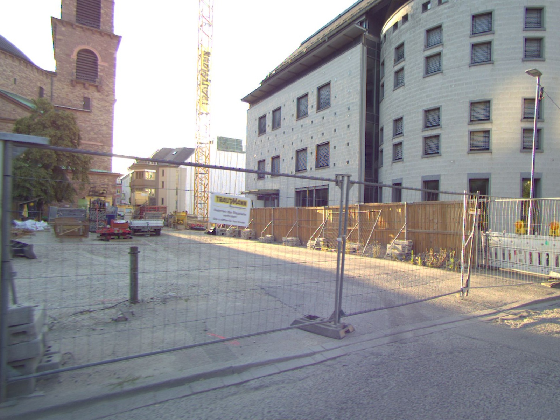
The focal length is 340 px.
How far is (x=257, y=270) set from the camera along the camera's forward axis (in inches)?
324

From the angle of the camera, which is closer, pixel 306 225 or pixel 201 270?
pixel 201 270

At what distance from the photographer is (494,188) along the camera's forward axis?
563 inches

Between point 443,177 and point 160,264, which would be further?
point 443,177

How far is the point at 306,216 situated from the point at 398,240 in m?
6.56

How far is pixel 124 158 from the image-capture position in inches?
121

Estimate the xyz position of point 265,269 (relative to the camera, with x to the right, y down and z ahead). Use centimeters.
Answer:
(-34, 139, 836)

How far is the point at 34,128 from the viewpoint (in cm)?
3162

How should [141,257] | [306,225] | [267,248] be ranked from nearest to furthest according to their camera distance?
[141,257], [267,248], [306,225]

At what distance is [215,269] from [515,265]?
8166 mm

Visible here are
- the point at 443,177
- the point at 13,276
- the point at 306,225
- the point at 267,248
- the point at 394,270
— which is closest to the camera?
the point at 13,276

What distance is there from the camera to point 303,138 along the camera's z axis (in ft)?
77.4

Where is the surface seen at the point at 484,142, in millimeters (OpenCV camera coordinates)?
(8753, -2753, 14601)

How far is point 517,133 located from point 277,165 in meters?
15.9

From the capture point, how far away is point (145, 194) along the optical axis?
70560 millimetres

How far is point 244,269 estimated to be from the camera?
8362mm

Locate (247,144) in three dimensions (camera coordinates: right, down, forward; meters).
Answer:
(-2.86, -5.71, 31.14)

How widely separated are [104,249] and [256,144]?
1919 centimetres

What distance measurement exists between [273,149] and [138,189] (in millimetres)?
51193

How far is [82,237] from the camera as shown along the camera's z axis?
1833 centimetres

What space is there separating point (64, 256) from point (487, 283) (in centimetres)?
1141

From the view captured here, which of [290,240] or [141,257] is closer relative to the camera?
[141,257]

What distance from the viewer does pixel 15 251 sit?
1013cm
